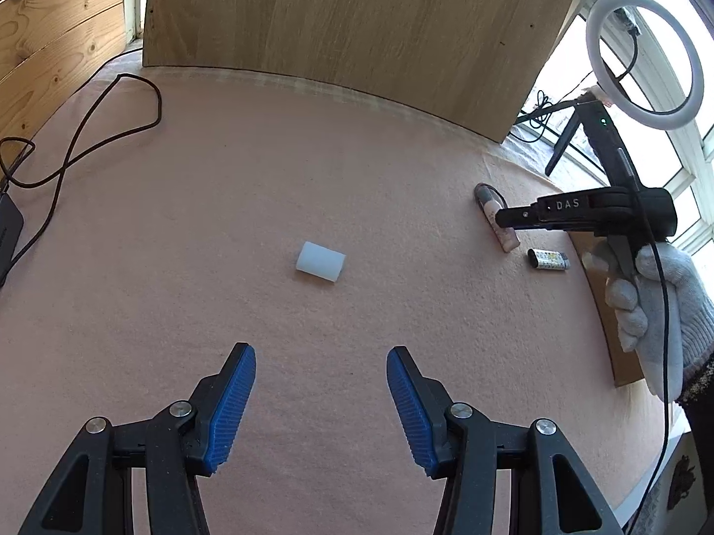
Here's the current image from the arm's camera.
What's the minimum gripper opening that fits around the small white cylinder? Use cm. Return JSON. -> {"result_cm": 2.1}
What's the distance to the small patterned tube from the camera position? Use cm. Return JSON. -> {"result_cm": 26.8}
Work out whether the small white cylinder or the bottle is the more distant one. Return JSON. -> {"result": "bottle"}
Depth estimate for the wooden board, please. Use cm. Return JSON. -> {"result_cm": 27.0}
